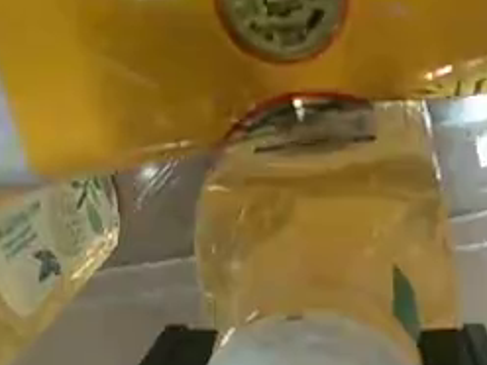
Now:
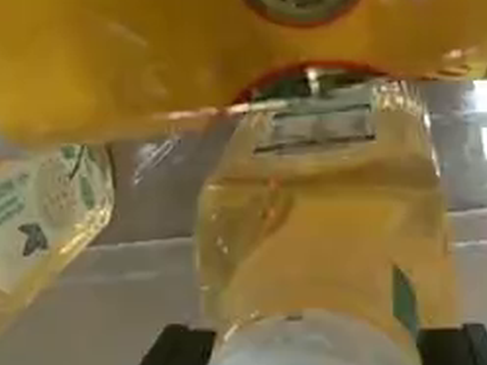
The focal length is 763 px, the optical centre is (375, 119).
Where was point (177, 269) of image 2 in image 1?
[182, 288]
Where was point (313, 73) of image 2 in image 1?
[298, 102]
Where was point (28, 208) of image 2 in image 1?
[41, 237]
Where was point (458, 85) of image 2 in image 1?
[440, 98]
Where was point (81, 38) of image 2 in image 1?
[98, 82]
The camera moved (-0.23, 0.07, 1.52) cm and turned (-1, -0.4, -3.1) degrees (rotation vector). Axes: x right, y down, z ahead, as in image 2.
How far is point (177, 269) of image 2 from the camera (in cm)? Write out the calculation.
Same point in image 1: (182, 288)
Lens distortion: small
With the camera's turn undone = (182, 288) rotated by (1, 0.4, 3.1) degrees = (180, 263)
Shift in y = 263 - 269 = -6 px, too small to triangulate
Estimated depth ≈ 28.9 cm
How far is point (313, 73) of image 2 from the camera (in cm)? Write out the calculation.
Same point in image 1: (298, 102)
Lens distortion: small
With the camera's turn undone = (298, 102) rotated by (1, 0.4, 3.1) degrees = (305, 85)
Shift in y = 85 - 73 = 12 px
Pixels from centre = 85 - 119 = -34 px
Depth = (focal length × move down - pixels from centre × move ahead) / shift = (763 × 0.07 - (-34) × 1.52) / 12 = (53.41 - (-51.68)) / 12 = 105.09 / 12 = 8.8 cm
